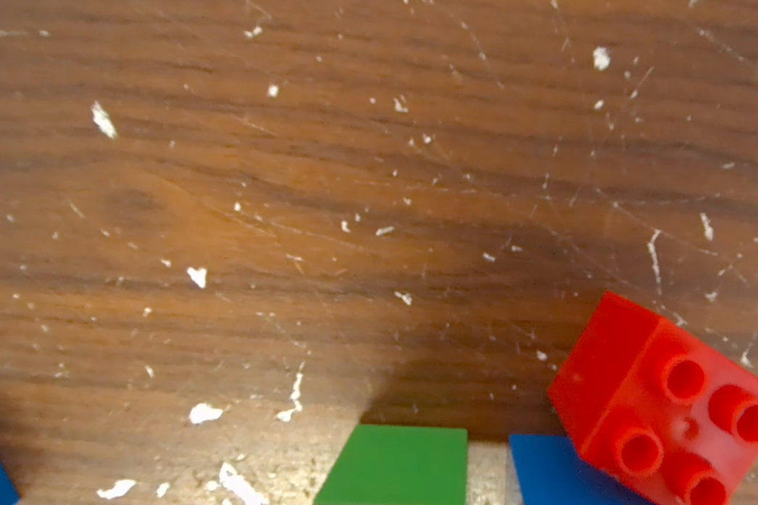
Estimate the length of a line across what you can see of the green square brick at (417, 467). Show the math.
Physical span: about 3.1 cm
Endpoints: (334, 464), (466, 470)
Apparent span = sqrt((466 - 334)^2 + (470 - 464)^2) = 132 px
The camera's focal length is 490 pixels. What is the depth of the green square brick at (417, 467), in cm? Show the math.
Depth = focal length * physical span / apparent span = 490 * 3.1 / 132 = 11.5 cm
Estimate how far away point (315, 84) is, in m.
0.127
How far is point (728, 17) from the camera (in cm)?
12.4
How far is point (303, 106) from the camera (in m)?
0.128
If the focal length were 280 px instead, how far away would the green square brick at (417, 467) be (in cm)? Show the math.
Depth = focal length * physical span / apparent span = 280 * 3.1 / 132 = 6.6 cm
